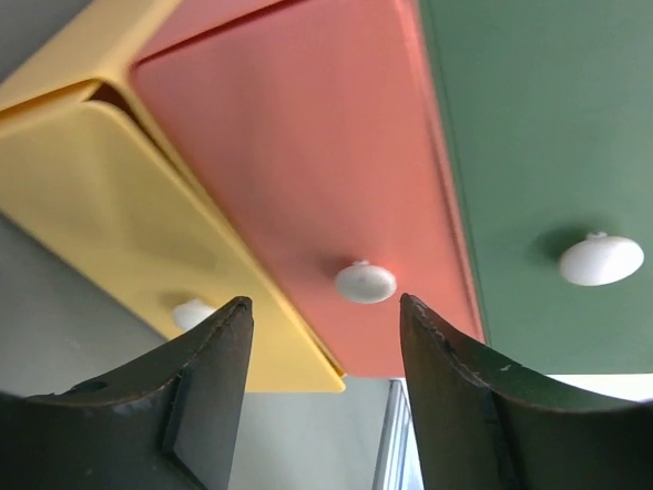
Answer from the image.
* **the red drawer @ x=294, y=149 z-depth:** 11.6 cm.
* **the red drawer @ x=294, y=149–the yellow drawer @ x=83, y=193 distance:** 6.8 cm.
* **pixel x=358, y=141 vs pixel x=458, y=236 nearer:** Pixel x=358, y=141.
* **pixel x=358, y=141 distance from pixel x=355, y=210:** 2.5 cm.
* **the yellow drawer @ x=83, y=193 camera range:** 13.0 cm.
